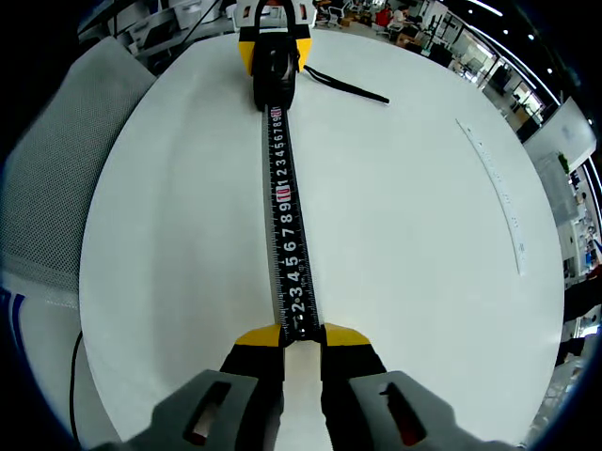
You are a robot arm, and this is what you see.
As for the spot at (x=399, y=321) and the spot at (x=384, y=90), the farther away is the spot at (x=384, y=90).
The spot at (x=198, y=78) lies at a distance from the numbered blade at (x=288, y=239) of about 0.32 m.
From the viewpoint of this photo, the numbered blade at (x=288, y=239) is 0.13 m away.
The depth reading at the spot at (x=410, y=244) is 0.15 m.
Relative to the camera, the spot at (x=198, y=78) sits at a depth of 0.22 m.
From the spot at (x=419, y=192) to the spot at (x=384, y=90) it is 0.19 m.
